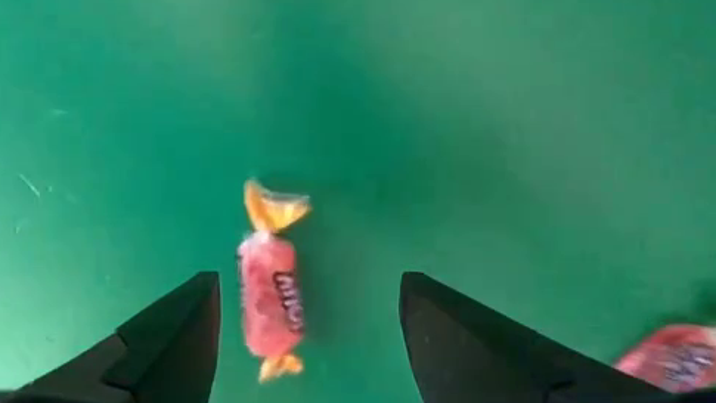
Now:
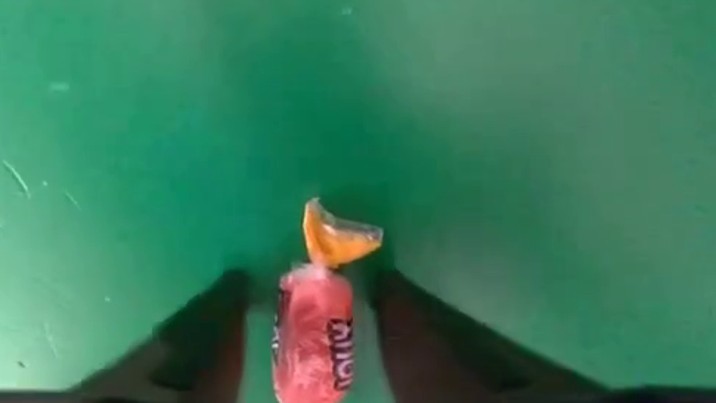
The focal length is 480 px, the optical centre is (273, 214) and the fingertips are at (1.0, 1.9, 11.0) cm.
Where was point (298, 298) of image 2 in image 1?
[249, 260]
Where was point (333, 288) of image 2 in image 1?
[275, 249]
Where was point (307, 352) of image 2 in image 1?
[262, 302]
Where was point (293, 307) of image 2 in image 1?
[246, 268]
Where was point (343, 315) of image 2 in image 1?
[284, 268]
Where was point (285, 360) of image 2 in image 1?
[247, 313]
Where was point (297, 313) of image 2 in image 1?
[249, 272]
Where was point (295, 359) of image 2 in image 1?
[254, 310]
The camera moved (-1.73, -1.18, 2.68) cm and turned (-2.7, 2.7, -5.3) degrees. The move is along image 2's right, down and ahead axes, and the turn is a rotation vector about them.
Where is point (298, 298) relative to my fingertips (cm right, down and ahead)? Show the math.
Same point in image 1: (249, 260)
Lens distortion: small
Without the rotation = (249, 260) rotated by (2.7, -2.7, 5.3) degrees = (223, 234)
Parallax in x = 223 - 298 = -75 px
Pixels from centre = 223 - 273 = -50 px
Depth = (focal length * move right - pixels from centre * move ahead) / parallax = (480 * (-1.73) - (-50) * 2.68) / (-75) = (-830.4 - (-134)) / (-75) = -696.4 / (-75) = 9.3 cm
Right of the camera = (x - centre x) * depth / focal length = (298 - 273) * 9.3 / 480 = 0.5 cm
Down from the camera = (y - centre y) * depth / focal length = (298 - 214) * 9.3 / 480 = 1.6 cm
Offset = (right, down, depth) - fingertips = (0.5, 1.6, 9.3) - (1.0, 1.9, 11.0) = (-0.5, -0.3, -1.7) cm
Would closing now pinch that exact spot? yes
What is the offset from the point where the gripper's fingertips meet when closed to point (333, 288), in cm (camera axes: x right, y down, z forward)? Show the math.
Same point in image 1: (275, 249)
Lens distortion: small
Without the rotation = (275, 249) rotated by (2.7, -2.7, 5.3) degrees = (250, 225)
Parallax in x = 250 - 333 = -83 px
Pixels from centre = 250 - 273 = -23 px
Depth = (focal length * move right - pixels from centre * move ahead) / parallax = (480 * (-1.73) - (-23) * 2.68) / (-83) = (-830.4 - (-61.64)) / (-83) = -768.76 / (-83) = 9.3 cm
Right of the camera = (x - centre x) * depth / focal length = (333 - 273) * 9.3 / 480 = 1.2 cm
Down from the camera = (y - centre y) * depth / focal length = (288 - 214) * 9.3 / 480 = 1.4 cm
Offset = (right, down, depth) - fingertips = (1.2, 1.4, 9.3) - (1.0, 1.9, 11.0) = (0.2, -0.5, -1.7) cm
Would closing now pinch that exact spot? maybe
